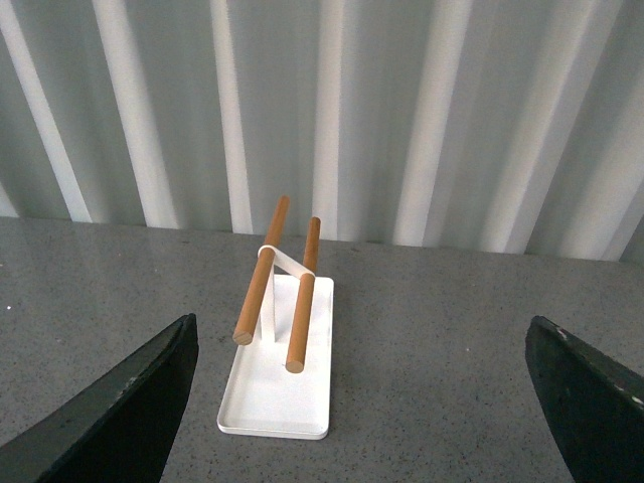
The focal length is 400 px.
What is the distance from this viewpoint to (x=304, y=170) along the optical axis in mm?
662

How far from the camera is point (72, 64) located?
1.929 feet

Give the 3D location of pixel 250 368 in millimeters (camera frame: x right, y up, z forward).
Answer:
(-78, -132, 437)

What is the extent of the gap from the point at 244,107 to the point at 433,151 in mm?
283

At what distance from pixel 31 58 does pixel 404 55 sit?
51.1 cm

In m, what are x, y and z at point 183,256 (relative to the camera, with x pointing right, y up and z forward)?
(-0.217, -0.014, 0.632)

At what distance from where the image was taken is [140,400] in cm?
7.3

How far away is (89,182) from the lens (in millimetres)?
677

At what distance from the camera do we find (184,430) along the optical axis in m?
0.374

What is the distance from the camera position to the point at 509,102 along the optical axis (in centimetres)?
57.5

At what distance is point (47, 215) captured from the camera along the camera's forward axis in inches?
29.44

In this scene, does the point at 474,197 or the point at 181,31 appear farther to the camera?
the point at 474,197

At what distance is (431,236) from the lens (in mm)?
687

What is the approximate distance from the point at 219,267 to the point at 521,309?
437 mm

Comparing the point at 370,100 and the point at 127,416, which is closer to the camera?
the point at 127,416

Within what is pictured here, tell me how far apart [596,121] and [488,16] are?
0.232 m

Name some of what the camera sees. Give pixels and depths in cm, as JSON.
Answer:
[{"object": "white tray", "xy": [277, 397], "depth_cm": 40.6}]

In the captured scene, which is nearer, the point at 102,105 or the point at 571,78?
the point at 571,78
